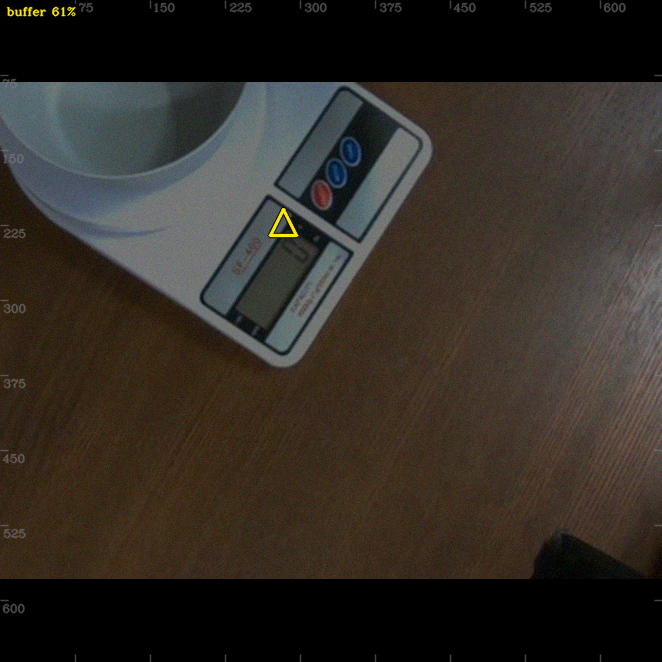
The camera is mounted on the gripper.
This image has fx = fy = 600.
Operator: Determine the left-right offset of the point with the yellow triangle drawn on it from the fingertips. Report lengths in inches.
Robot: right 0.4 in
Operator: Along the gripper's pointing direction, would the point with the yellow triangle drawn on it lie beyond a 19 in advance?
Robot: nope
